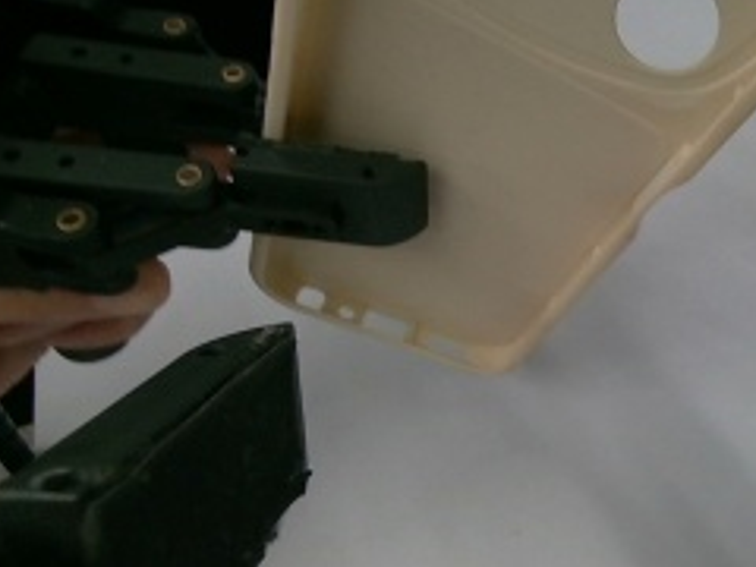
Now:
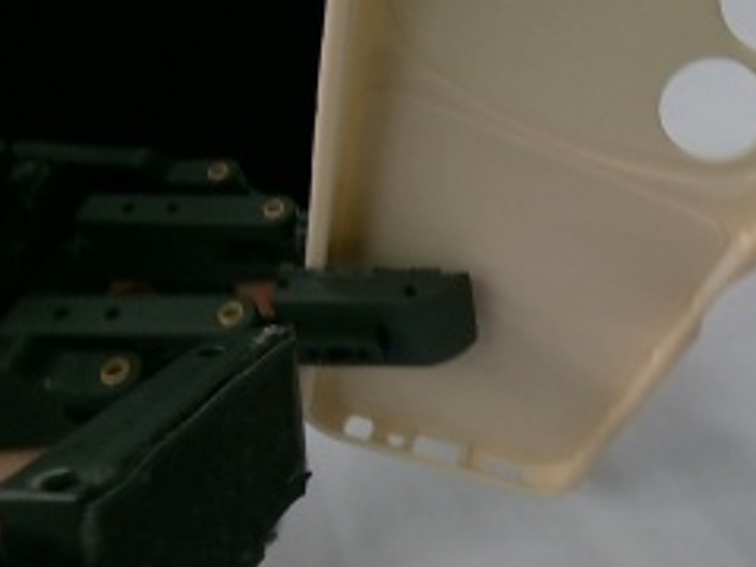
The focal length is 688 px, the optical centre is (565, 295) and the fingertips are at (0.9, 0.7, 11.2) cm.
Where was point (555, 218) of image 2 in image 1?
[503, 111]
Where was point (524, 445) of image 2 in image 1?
[467, 327]
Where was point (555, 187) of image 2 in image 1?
[505, 80]
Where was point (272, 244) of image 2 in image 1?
[229, 109]
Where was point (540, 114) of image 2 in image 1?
[494, 5]
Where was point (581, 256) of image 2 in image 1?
[525, 150]
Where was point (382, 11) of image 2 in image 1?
out of view
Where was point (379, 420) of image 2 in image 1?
[331, 293]
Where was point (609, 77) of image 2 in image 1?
out of view
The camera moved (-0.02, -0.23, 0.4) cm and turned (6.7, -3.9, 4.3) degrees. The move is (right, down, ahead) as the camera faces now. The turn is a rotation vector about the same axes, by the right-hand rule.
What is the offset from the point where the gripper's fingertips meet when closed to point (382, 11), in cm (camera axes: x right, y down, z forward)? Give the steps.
In image 1: out of view, so can't triangulate
Depth ≈ 11.3 cm
Right of the camera = (x - centre x) * depth / focal length = (382 - 565) * 11.3 / 688 = -3.0 cm
Down from the camera = (y - centre y) * depth / focal length = (11 - 295) * 11.3 / 688 = -4.7 cm
Offset = (right, down, depth) - fingertips = (-3.0, -4.7, 11.3) - (0.9, 0.7, 11.2) = (-3.9, -5.4, 0.1) cm
Between the fingers? no
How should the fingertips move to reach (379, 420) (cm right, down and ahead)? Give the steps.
In image 1: (331, 293)
Lens distortion: too large to triangulate
Depth ≈ 18.6 cm
Right of the camera = (x - centre x) * depth / focal length = (379 - 565) * 18.6 / 688 = -5.0 cm
Down from the camera = (y - centre y) * depth / focal length = (420 - 295) * 18.6 / 688 = 3.4 cm
Offset = (right, down, depth) - fingertips = (-5.0, 3.4, 18.6) - (0.9, 0.7, 11.2) = (-5.9, 2.7, 7.4) cm
Between the fingers? no
